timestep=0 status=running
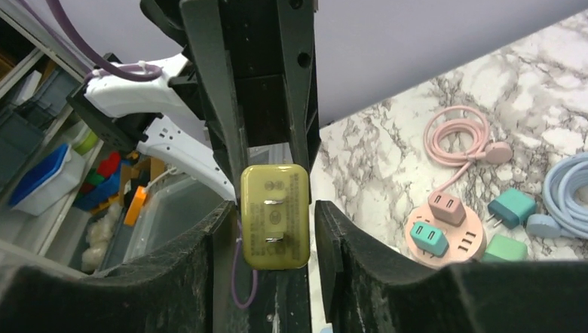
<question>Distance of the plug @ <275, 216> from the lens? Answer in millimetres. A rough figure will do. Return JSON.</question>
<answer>{"result_mm": 124}</answer>
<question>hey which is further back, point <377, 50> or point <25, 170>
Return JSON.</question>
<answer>{"result": "point <25, 170>"}</answer>
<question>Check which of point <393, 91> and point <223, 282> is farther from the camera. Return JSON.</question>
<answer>{"result": "point <393, 91>"}</answer>
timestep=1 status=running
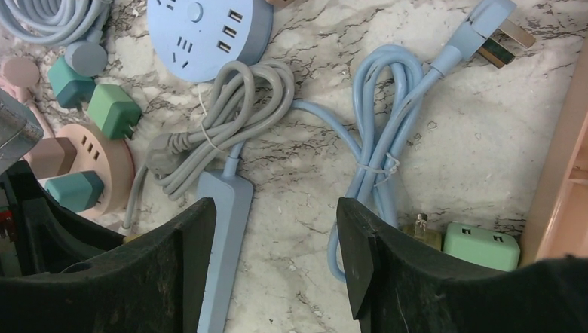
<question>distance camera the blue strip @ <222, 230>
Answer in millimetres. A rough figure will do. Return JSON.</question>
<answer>{"result_mm": 279}</answer>
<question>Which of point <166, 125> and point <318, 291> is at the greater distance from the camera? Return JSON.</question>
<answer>{"result": "point <166, 125>"}</answer>
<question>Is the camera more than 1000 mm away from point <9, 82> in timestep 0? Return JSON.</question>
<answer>{"result": true}</answer>
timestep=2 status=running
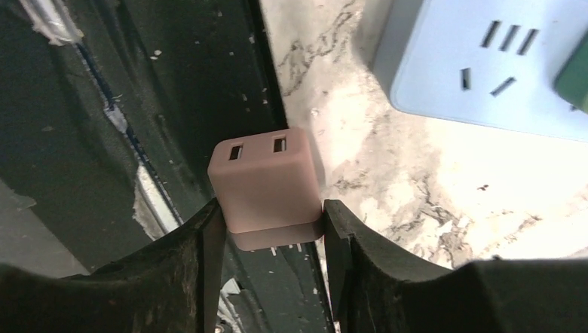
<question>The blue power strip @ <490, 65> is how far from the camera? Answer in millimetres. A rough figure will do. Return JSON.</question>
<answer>{"result_mm": 101}</answer>
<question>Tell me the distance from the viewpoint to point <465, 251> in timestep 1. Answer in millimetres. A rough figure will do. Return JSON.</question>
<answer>{"result_mm": 202}</answer>
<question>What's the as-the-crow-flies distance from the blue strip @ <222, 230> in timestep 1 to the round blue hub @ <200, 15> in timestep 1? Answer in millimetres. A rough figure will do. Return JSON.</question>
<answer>{"result_mm": 174}</answer>
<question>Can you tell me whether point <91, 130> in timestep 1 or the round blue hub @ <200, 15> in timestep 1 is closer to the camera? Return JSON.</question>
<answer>{"result": "round blue hub @ <200, 15> in timestep 1"}</answer>
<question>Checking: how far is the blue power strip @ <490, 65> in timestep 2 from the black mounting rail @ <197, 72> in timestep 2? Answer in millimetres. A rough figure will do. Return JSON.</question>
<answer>{"result_mm": 101}</answer>
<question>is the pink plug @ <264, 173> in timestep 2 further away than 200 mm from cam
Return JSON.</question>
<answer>{"result": false}</answer>
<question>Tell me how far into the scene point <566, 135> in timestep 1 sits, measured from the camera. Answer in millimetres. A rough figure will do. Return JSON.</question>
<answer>{"result_mm": 170}</answer>
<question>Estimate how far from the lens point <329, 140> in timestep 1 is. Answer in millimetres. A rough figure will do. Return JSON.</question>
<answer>{"result_mm": 255}</answer>
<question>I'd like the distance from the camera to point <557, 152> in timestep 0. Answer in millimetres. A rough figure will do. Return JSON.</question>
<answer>{"result_mm": 492}</answer>
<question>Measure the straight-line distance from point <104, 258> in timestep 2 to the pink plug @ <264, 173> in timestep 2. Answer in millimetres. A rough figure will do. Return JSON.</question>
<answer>{"result_mm": 117}</answer>
